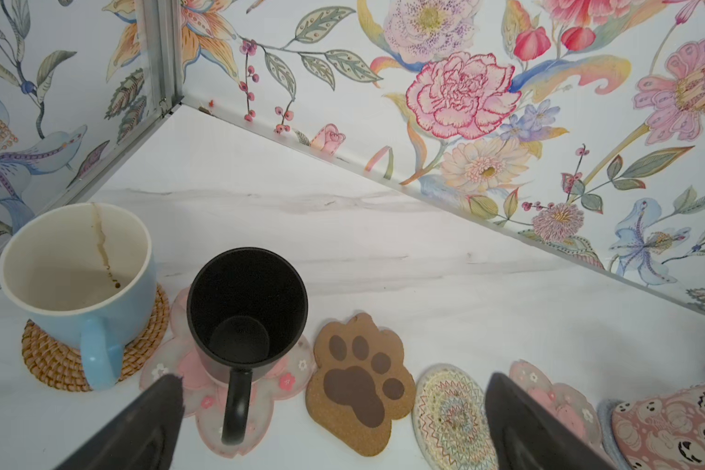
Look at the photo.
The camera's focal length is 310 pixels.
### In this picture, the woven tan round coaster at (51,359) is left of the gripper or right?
left

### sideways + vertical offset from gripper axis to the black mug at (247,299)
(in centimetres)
left 8.0 centimetres / down 11.4 centimetres

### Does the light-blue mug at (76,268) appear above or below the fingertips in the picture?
above

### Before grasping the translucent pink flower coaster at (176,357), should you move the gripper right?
nope

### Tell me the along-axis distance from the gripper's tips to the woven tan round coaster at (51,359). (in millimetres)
122 millimetres

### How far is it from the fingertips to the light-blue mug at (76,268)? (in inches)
10.7 inches

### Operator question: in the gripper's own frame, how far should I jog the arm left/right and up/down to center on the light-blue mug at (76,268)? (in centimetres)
left 21.3 centimetres / down 6.7 centimetres

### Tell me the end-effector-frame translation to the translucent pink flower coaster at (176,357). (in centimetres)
left 14.3 centimetres / down 15.1 centimetres / forward 14.4 centimetres

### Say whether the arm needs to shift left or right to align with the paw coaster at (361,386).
right

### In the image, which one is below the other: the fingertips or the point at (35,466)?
the point at (35,466)

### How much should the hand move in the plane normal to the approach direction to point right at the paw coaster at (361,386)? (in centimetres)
right 3.1 centimetres / down 20.3 centimetres

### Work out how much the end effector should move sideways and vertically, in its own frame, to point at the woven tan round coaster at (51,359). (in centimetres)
left 23.0 centimetres / down 12.6 centimetres

